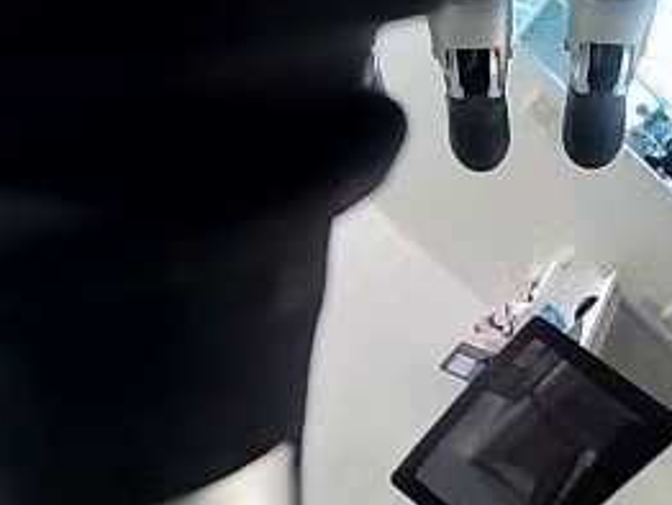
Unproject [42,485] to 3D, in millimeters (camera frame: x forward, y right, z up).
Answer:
(65, -23, -18)

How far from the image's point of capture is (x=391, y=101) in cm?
6.5

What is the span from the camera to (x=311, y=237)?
6.3cm

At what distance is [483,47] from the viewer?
17.0cm

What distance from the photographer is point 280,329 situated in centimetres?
6.5

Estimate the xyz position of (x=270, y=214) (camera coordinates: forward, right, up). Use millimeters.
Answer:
(60, -5, 3)

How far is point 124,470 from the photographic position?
0.213ft

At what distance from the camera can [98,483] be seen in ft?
0.213

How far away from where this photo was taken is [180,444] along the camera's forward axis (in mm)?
65

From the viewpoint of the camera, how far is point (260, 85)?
0.056 metres

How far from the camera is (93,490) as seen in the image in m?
0.065

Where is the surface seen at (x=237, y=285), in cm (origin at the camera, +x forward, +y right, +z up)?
(6.1, -0.7, -0.3)
